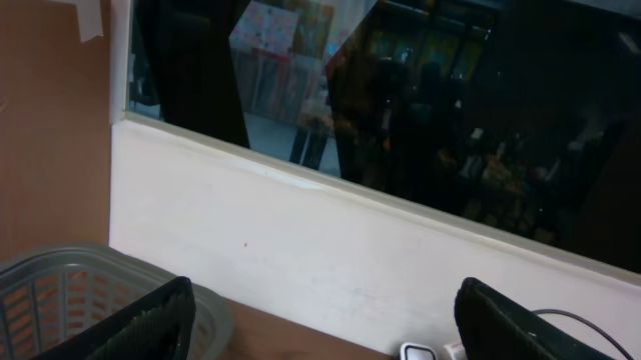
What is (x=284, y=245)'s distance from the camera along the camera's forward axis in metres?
0.732

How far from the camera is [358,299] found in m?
0.746

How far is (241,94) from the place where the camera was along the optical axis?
2.207ft

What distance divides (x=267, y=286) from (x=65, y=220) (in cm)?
44.2

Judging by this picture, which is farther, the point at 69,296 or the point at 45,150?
the point at 45,150

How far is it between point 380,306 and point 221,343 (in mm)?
442

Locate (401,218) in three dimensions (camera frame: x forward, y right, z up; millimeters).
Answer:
(665, 161, -77)

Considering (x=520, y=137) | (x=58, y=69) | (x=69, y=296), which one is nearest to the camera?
(x=69, y=296)

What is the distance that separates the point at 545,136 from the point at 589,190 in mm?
144

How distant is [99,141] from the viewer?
2.210 ft

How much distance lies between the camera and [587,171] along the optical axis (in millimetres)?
616

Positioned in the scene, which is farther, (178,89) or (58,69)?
(178,89)

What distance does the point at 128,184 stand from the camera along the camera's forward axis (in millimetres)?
738

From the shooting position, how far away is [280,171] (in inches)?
26.74

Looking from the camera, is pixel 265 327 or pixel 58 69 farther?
pixel 265 327

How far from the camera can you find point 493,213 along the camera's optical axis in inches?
26.50

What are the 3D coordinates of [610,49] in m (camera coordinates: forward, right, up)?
(0.547, 0.489, 0.223)

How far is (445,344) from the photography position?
0.744 m

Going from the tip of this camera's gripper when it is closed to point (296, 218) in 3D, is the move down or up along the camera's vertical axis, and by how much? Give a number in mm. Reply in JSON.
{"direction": "down", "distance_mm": 48}

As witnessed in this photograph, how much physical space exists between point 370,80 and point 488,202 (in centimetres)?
34.8

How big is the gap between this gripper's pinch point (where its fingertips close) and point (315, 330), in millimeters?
775

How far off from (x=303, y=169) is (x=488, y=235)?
1.323 feet

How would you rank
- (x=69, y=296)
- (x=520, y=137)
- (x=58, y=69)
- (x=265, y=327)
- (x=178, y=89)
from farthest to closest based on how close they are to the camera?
(x=265, y=327) → (x=178, y=89) → (x=520, y=137) → (x=58, y=69) → (x=69, y=296)

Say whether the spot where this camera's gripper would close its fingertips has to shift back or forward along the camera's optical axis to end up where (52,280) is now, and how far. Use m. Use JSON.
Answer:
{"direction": "forward", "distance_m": 0.362}

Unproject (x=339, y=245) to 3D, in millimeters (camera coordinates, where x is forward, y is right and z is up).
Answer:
(709, 36, -141)

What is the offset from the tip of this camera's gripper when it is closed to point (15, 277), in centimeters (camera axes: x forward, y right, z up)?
(32.0, -39.5, -9.1)

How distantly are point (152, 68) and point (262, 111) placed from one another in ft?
0.831
